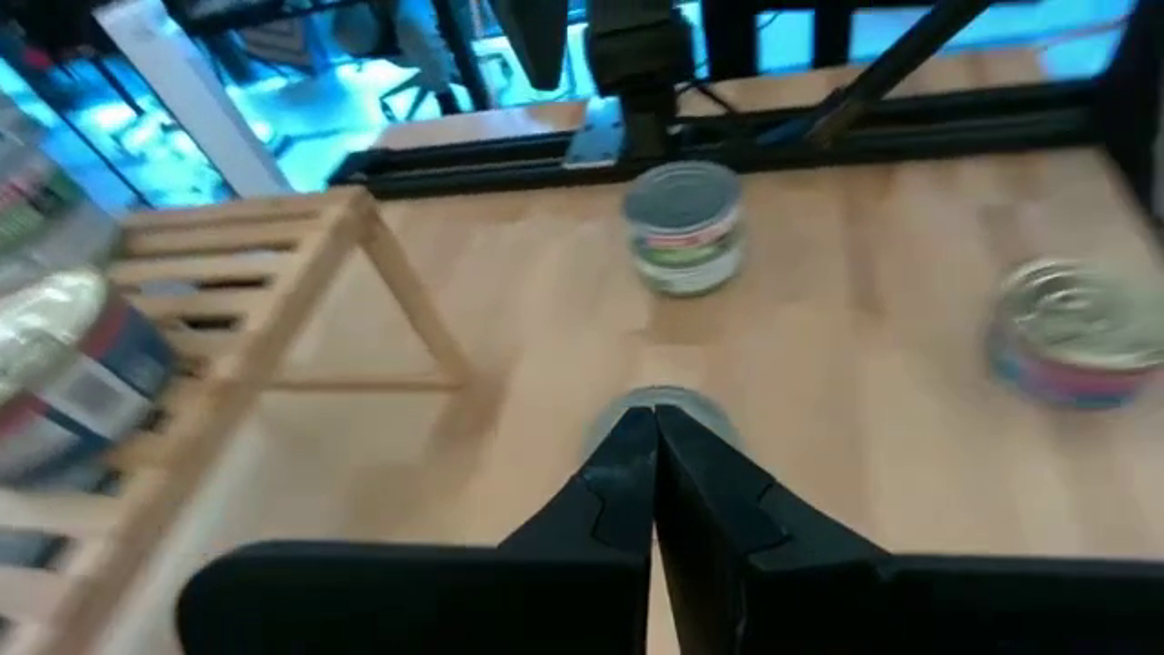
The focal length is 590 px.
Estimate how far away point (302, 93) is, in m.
3.131
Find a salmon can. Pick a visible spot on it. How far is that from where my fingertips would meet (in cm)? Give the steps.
Where the fingertips would meet: at (641, 436), depth ≈ 11.0 cm
Salmon can: at (1077, 335), depth ≈ 29.5 cm
Forward = object depth − fingertip depth = 29.5 − 11.0 = 18.5 cm
Right of the fingertips ≈ 23.8 cm
Down from the fingertips ≈ -1.8 cm
Distance = √(forward² + right² + down²) = √(18.5² + 23.8² + (-1.8)²) = 30.2 cm
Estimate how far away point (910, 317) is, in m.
0.374
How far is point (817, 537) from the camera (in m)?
0.062
